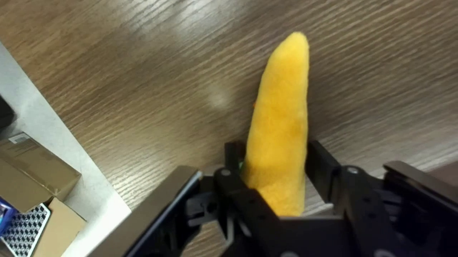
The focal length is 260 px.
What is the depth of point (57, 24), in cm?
16.8
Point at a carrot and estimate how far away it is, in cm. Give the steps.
Position in the image: (281, 114)
Edge pixels: (251, 122), (308, 125)
Size in the image = sqrt((308 - 251)^2 + (125 - 122)^2) = 57 px
Real size: about 3.3 cm
Depth = focal length * real size / size in the image = 260 * 3.3 / 57 = 15.1 cm
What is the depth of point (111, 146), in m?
0.194
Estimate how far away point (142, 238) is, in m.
0.083
